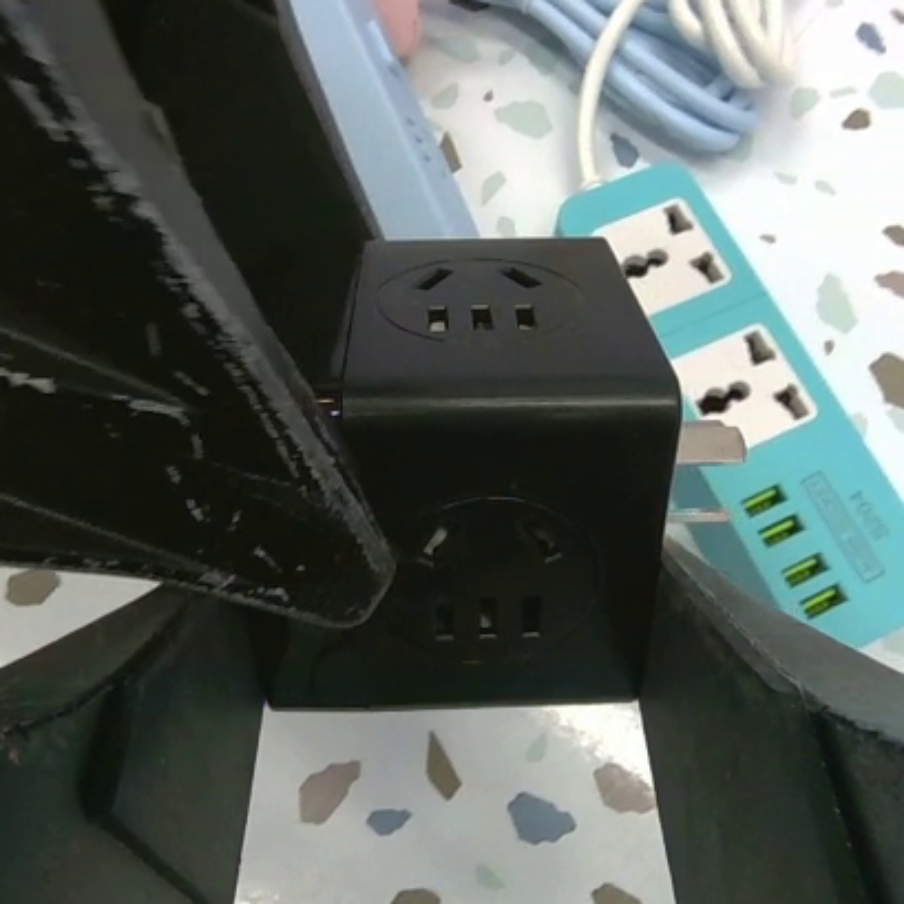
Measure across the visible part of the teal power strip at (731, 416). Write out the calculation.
Actual span ≈ 15.7 cm
Edge pixels: (588, 190), (873, 639)
Span in the image = √((873 − 588)² + (639 − 190)²) = 532 px
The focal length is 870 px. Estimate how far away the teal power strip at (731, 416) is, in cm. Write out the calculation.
Depth = focal length × actual span ÷ span in the image = 870 × 15.7 ÷ 532 = 25.7 cm
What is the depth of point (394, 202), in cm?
24.2
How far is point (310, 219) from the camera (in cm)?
15.3
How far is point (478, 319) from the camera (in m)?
0.13
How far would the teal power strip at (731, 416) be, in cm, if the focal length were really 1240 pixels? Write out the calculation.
Depth = focal length × actual span ÷ span in the image = 1240 × 15.7 ÷ 532 = 36.6 cm
